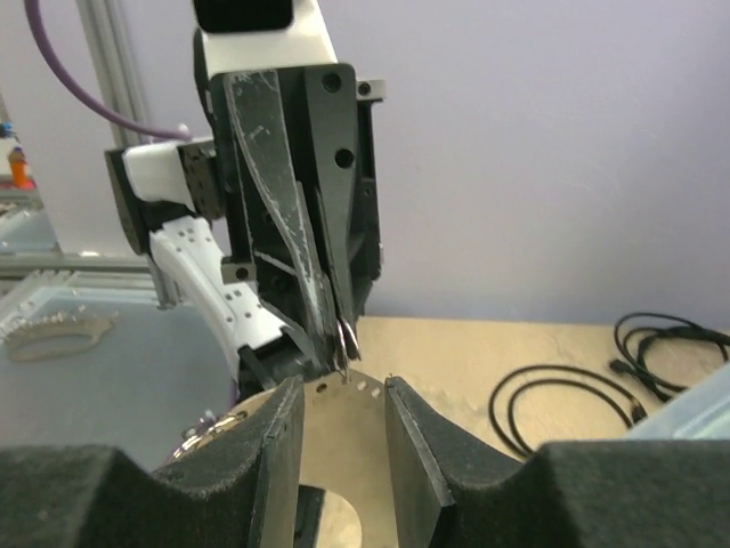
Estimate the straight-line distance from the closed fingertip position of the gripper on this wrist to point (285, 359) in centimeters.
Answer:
32.0

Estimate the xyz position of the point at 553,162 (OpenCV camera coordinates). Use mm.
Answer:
(243, -143, 644)

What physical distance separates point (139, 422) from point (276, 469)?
1.868ft

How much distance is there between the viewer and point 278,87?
205mm

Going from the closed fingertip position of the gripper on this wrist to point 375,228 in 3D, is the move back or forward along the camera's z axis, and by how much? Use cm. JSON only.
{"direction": "forward", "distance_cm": 9.1}

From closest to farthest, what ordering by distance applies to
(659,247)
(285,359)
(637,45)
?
(285,359)
(637,45)
(659,247)

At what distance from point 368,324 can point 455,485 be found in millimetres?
680

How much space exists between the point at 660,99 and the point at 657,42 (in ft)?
0.214

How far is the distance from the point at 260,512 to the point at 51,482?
4.1cm

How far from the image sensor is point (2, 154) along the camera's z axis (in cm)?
133.4

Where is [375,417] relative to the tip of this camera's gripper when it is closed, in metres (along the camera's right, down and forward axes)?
(0.009, 0.019, 0.014)

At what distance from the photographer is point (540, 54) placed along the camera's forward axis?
58.4cm

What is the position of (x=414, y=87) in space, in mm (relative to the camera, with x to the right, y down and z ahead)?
(61, -231, 616)

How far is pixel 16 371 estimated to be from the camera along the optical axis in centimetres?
65.3

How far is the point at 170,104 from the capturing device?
2.152 feet

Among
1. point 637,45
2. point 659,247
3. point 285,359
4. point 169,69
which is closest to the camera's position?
point 285,359

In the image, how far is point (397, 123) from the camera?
2.098 ft

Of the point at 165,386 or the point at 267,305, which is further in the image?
the point at 165,386

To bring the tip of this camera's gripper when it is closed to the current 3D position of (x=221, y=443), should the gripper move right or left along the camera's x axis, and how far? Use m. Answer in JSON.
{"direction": "left", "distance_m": 0.020}

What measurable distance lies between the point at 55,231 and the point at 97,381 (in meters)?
0.503

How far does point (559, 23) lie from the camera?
1.858 ft

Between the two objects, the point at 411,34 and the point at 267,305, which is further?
the point at 411,34

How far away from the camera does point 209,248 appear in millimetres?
529

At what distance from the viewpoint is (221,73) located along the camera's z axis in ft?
0.669

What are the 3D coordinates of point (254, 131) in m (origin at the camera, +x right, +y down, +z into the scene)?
(-0.044, -0.057, 0.198)

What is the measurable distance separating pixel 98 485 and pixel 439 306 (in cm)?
74.8

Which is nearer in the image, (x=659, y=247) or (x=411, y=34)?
(x=411, y=34)
